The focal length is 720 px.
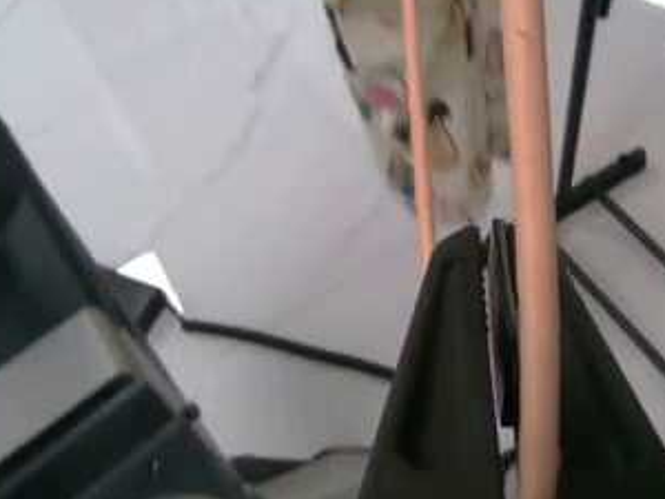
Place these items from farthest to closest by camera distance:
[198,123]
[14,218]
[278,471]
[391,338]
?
[198,123]
[391,338]
[278,471]
[14,218]

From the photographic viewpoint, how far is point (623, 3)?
4.973 feet

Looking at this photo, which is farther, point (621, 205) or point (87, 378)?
point (621, 205)

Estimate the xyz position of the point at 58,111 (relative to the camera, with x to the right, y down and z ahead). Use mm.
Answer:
(-587, -298, 1653)

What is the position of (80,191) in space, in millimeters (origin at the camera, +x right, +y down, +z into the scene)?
(-501, -116, 1528)

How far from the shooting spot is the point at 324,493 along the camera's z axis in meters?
0.86

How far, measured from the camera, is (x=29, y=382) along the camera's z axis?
422mm

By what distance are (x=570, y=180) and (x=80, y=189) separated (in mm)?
970

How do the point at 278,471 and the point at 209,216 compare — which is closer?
the point at 278,471

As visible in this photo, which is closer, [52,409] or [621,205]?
[52,409]

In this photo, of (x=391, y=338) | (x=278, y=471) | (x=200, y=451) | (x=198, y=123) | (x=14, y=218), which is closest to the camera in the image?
(x=200, y=451)

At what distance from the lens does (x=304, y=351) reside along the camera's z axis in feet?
4.12

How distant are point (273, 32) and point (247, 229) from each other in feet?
1.74

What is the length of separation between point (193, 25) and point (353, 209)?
0.67 m

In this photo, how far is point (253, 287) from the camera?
1.34 meters

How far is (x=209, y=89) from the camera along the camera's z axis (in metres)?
1.62

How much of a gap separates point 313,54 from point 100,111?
0.48m

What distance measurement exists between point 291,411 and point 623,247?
25.73 inches

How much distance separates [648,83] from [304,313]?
83.9 cm

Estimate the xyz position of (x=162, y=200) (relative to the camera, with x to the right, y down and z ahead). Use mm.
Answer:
(-330, -96, 1483)

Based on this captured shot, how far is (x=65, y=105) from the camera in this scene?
1658 millimetres

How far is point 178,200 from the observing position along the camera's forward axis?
147.6 centimetres

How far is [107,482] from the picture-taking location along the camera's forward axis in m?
0.41
